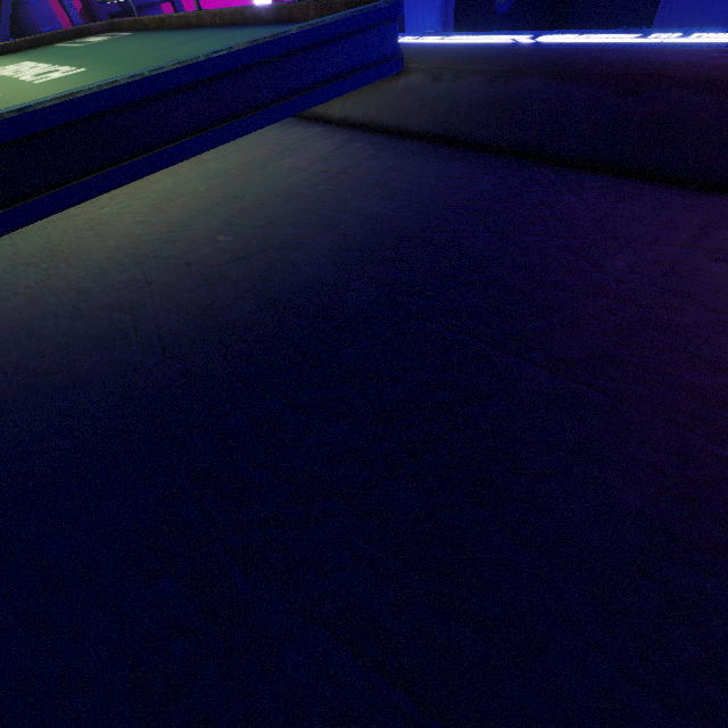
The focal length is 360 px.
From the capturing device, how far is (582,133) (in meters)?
2.24

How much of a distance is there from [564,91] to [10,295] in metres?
3.58

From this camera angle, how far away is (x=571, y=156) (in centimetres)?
229

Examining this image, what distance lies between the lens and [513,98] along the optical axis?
8.14ft

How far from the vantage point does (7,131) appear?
1.57 m

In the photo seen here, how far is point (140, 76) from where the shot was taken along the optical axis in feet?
5.90

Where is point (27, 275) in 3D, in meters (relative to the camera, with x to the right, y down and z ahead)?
(-2.09, -0.55, 2.26)

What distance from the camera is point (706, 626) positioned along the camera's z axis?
796 mm

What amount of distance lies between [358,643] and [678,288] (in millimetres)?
1725

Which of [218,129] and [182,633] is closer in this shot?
[182,633]

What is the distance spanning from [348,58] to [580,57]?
1599 mm

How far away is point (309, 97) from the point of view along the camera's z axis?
2.45 metres

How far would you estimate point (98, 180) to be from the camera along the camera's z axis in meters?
1.87

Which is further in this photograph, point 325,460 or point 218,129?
point 218,129

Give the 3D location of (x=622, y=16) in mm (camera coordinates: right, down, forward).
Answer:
(25594, -34369, 36000)

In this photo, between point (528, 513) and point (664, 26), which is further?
point (664, 26)

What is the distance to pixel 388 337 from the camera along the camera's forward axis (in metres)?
1.51

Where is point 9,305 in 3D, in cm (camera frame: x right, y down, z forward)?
(-200, -33, 206)

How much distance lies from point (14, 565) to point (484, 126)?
11.0 feet

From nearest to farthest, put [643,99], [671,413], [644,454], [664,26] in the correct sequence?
[644,454], [671,413], [643,99], [664,26]

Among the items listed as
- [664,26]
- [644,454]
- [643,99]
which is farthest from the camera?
[664,26]

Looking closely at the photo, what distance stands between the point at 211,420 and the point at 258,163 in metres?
2.56

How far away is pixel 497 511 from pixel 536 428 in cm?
31
